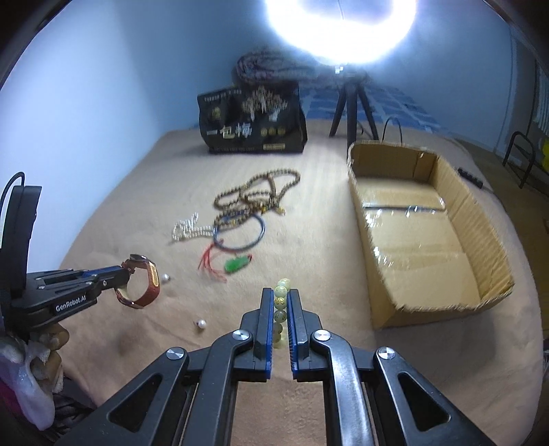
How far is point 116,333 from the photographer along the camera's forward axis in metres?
0.205

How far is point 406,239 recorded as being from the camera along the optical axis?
0.767 feet

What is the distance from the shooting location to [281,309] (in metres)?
0.115

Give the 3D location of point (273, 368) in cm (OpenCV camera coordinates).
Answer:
(-0.2, 12.3, 17.2)

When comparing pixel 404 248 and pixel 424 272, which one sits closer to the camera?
pixel 424 272

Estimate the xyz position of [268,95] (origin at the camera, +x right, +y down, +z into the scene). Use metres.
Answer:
(-0.016, -0.282, 0.350)

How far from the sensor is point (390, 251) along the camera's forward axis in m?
0.226

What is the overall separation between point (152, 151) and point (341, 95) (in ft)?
1.919

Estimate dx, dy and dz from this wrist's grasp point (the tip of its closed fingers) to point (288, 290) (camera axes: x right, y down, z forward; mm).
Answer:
(6, -5, -4)

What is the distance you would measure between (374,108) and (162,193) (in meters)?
0.795

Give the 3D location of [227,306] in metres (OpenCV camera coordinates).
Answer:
(-0.054, 0.075, 0.219)

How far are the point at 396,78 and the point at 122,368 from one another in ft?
6.320

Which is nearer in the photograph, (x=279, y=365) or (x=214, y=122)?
(x=279, y=365)

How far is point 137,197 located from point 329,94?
0.922 m

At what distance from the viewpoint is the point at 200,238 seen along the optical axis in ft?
0.956

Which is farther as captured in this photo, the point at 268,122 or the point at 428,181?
the point at 268,122

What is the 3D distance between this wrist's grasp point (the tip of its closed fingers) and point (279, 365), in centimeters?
9.4

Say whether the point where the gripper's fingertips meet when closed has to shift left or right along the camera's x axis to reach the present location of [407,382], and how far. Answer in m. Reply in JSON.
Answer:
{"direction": "right", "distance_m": 0.041}

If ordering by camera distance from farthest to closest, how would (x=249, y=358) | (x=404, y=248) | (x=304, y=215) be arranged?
(x=304, y=215), (x=404, y=248), (x=249, y=358)

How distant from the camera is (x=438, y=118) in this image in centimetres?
113.3

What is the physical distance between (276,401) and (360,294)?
0.138 m

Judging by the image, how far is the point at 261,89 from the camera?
34.2 cm

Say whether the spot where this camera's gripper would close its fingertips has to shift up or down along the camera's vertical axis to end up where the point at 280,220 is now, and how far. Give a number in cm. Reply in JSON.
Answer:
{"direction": "up", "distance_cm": 6.2}

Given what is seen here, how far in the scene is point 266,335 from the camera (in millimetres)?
76

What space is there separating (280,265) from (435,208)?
0.840 feet

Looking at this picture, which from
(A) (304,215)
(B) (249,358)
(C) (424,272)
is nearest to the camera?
(B) (249,358)

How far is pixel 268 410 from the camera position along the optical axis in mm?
145
